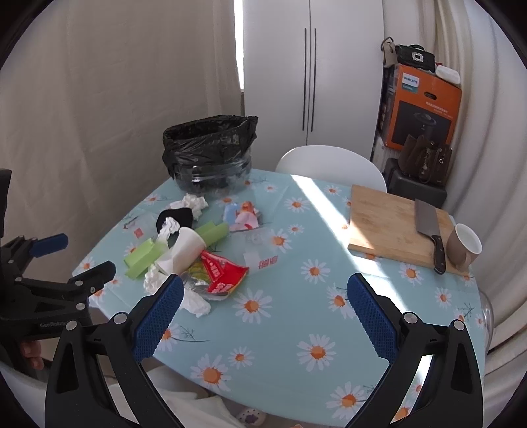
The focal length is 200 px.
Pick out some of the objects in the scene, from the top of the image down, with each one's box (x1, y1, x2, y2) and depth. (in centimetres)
- black trash bag: [163, 115, 258, 193], 42.2 cm
- white chair: [275, 145, 386, 192], 63.5 cm
- clear plastic bin: [174, 151, 252, 195], 49.5 cm
- wooden cutting board: [348, 185, 464, 275], 42.0 cm
- crumpled white tissue: [169, 193, 209, 220], 48.3 cm
- cleaver knife: [415, 199, 446, 274], 41.5 cm
- crumpled white tissue: [157, 217, 180, 245], 38.7 cm
- white paper cup: [155, 227, 206, 275], 33.9 cm
- red snack bag: [201, 251, 249, 294], 33.9 cm
- crumpled white tissue: [143, 264, 211, 318], 29.1 cm

